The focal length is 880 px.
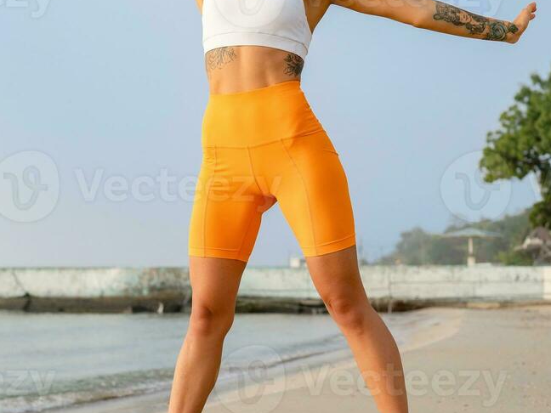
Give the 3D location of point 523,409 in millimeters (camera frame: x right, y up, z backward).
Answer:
(1771, -1449, -6276)

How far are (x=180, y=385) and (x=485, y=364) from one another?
7.69m

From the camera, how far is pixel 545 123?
3649 centimetres

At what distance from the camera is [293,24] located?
9.64 feet

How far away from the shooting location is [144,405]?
8404 mm

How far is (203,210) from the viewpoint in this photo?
2926 mm

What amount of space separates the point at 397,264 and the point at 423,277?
8.80 ft

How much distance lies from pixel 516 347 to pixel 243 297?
37.5 metres

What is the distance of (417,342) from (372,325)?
12.8 metres

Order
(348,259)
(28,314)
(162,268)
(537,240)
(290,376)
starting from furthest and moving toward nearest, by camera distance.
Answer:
1. (537,240)
2. (162,268)
3. (28,314)
4. (290,376)
5. (348,259)

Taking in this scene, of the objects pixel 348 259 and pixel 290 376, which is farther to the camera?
pixel 290 376

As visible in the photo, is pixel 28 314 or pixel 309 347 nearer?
pixel 309 347

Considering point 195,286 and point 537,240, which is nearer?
point 195,286

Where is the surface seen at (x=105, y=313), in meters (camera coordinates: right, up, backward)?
(-9.28, -5.81, -48.23)

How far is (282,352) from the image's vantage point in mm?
16526

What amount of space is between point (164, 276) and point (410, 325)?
35.3m

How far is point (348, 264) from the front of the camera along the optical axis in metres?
2.84

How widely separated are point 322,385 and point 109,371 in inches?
231

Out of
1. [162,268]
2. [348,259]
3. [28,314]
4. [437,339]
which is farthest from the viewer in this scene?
[162,268]

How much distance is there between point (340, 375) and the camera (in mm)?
9079

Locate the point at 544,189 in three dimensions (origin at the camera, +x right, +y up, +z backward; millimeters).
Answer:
(11529, 709, -37681)

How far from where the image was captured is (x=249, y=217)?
116 inches

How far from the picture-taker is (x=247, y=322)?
3346 cm
